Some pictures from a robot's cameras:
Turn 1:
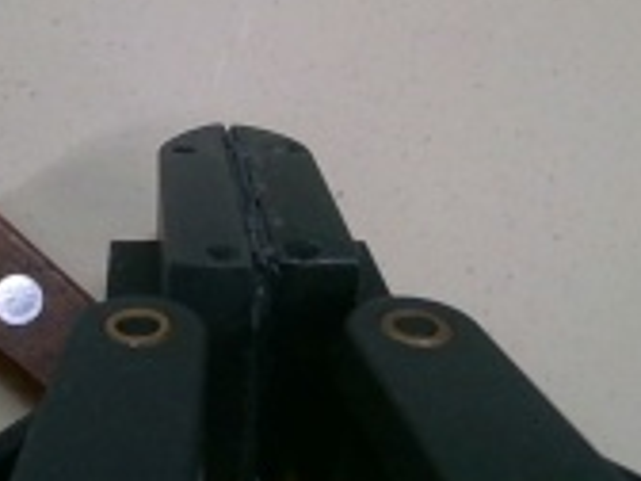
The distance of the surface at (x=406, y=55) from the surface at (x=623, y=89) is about 40mm.
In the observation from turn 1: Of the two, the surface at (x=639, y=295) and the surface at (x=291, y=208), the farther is the surface at (x=639, y=295).
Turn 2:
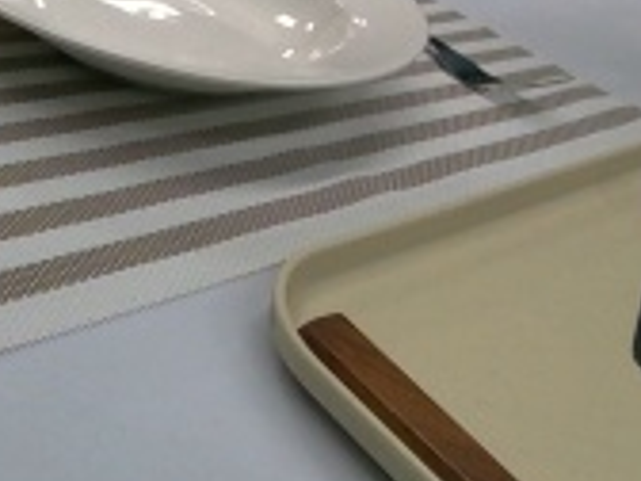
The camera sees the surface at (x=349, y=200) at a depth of 290mm.
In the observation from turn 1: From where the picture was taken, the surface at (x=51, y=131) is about 110mm away.
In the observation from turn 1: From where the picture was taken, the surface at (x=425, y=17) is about 142mm away.
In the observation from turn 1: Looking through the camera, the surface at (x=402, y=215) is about 127mm away.
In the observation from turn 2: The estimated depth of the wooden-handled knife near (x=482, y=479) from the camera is 187mm.
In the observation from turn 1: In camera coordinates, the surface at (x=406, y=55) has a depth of 138mm.
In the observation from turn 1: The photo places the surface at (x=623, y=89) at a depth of 153mm.
